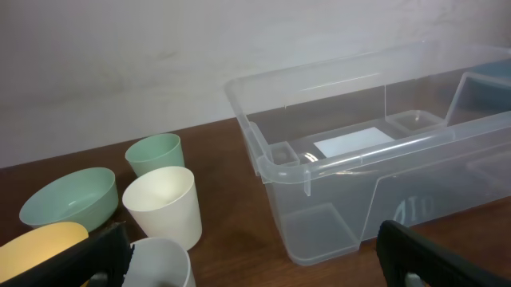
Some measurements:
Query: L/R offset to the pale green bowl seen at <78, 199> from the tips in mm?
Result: left 286 mm
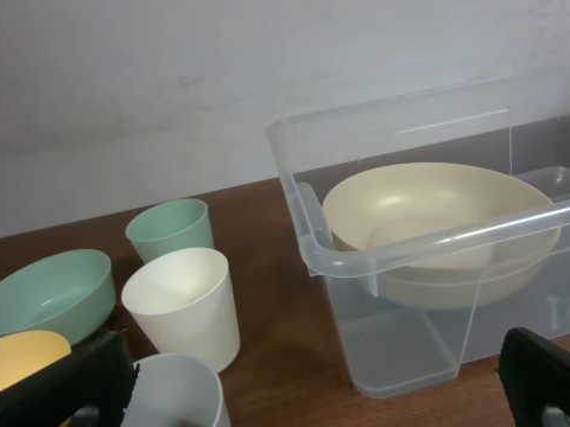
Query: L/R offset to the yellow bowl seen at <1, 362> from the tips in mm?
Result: left 252 mm
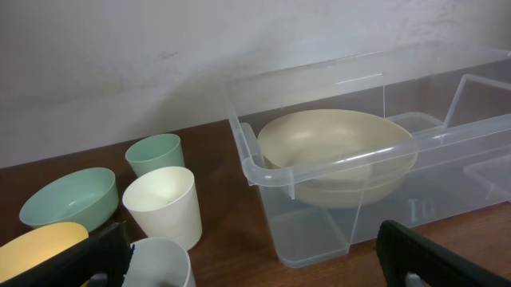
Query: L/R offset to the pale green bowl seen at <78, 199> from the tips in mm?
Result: left 287 mm
